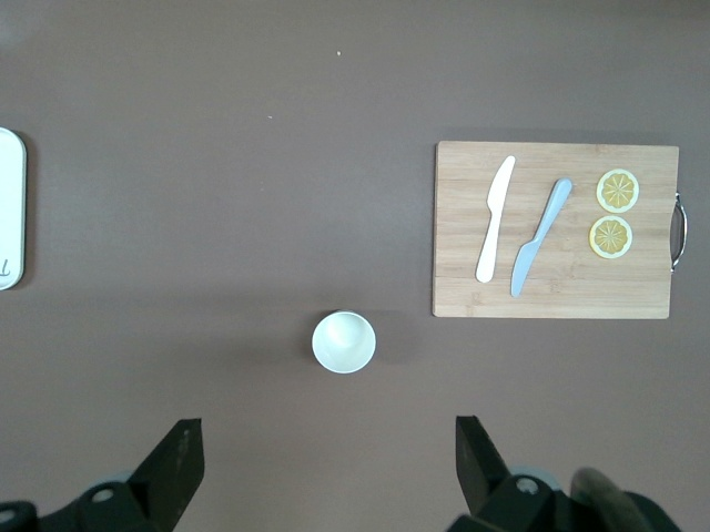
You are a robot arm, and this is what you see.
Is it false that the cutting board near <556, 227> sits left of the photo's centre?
yes
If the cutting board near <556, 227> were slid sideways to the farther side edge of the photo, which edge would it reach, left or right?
left
